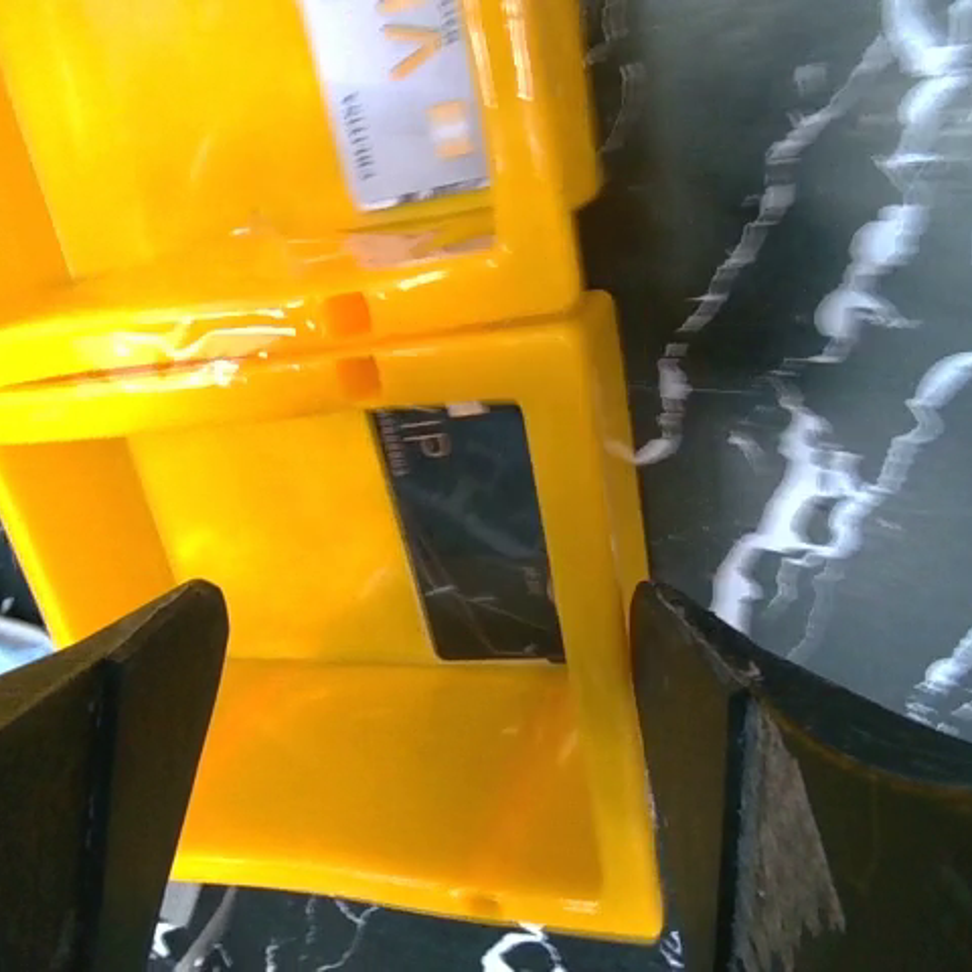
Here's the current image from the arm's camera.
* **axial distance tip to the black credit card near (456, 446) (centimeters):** 7
